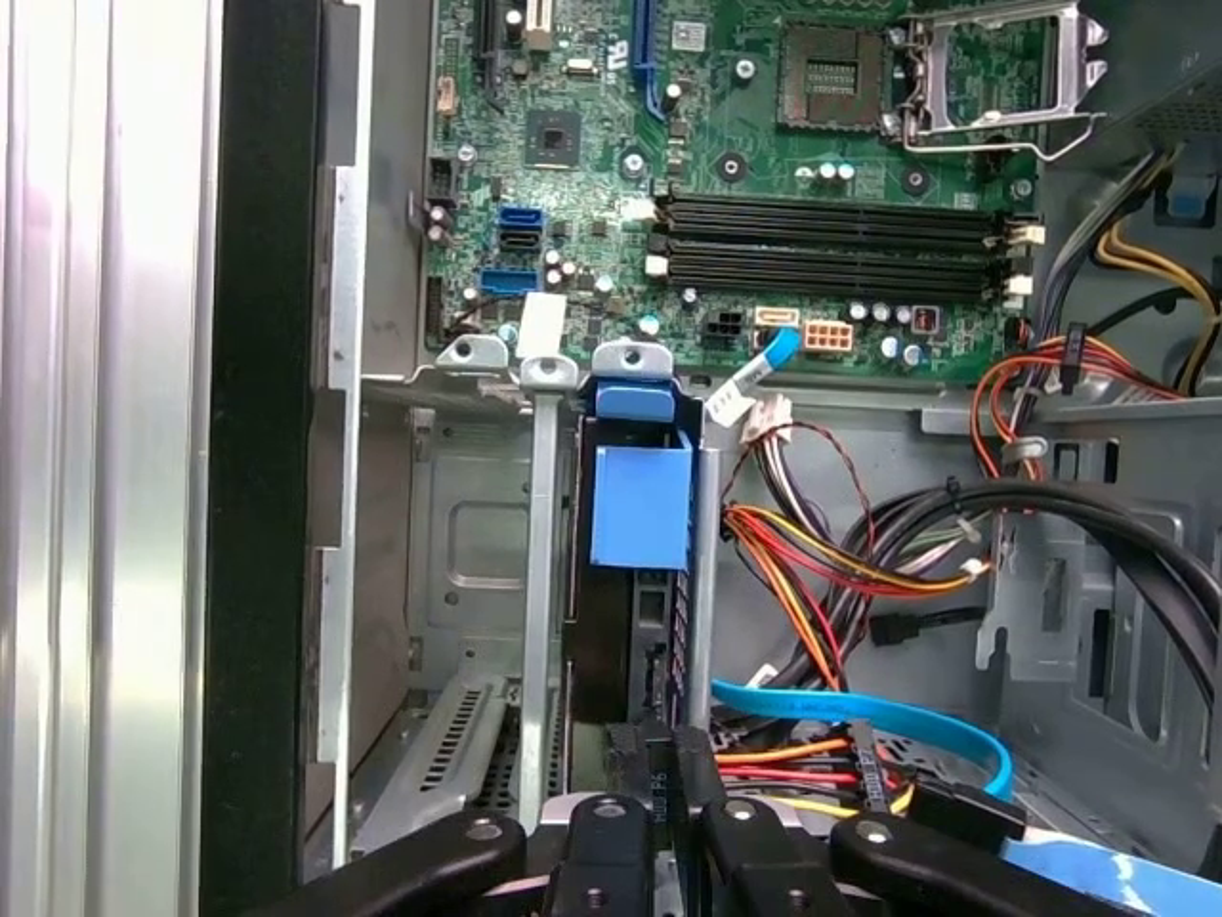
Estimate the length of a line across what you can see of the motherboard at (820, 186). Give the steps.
Physical span ≈ 24.4 cm
Endpoints: (428, 168), (1034, 197)
Span in the image = sqrt((1034 - 428)^2 + (197 - 168)^2) = 607 px
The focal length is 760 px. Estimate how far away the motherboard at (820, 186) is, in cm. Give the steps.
Distance from the camera = focal length * physical span / span in the image = 760 * 24.4 / 607 = 30.6 cm
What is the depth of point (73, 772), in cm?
32.0
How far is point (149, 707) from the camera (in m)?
0.32
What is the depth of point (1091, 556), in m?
0.27
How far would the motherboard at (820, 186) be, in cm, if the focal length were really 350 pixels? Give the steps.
Distance from the camera = focal length * physical span / span in the image = 350 * 24.4 / 607 = 14.1 cm
